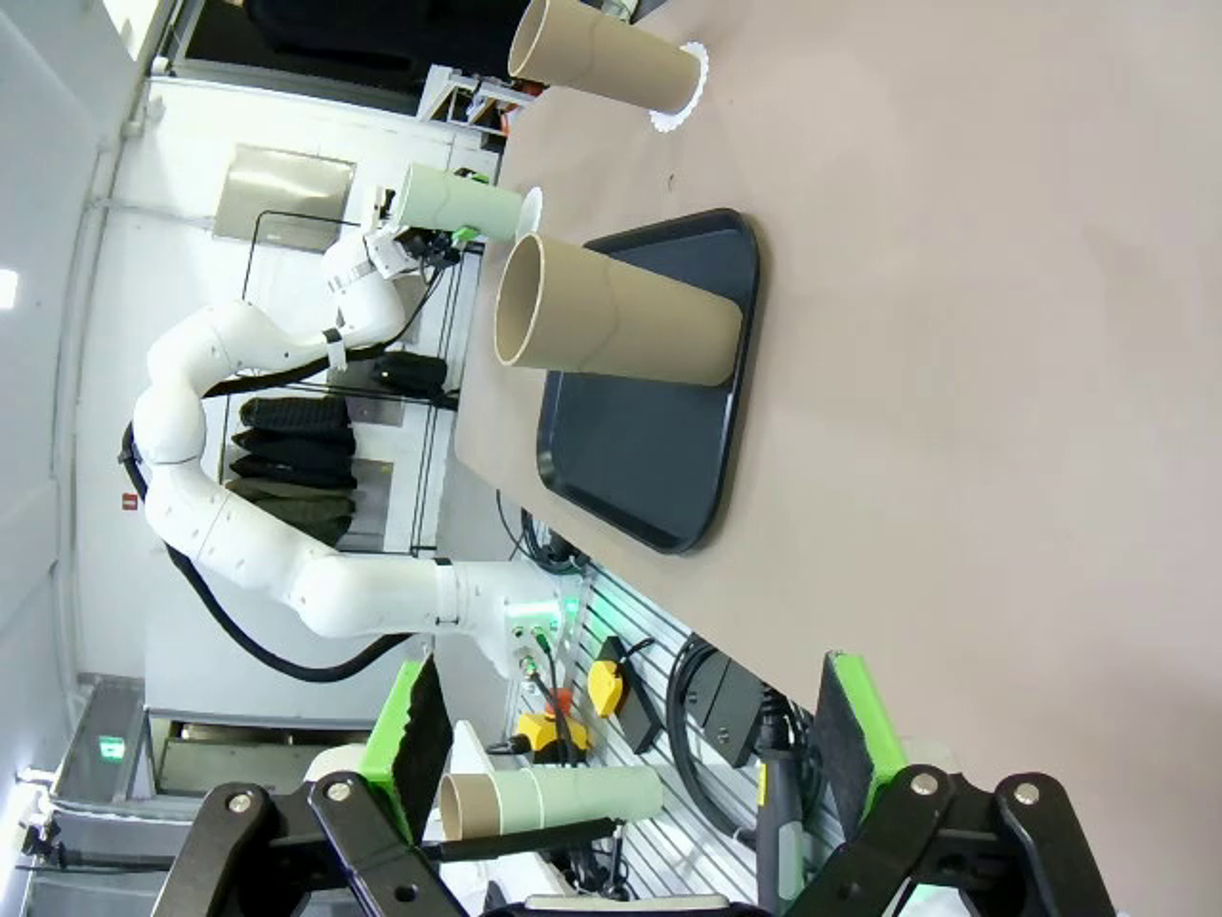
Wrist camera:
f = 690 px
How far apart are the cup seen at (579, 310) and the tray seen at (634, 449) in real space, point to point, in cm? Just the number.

21.2

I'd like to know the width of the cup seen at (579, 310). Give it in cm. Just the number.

7.4

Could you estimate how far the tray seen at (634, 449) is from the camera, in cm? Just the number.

59.7

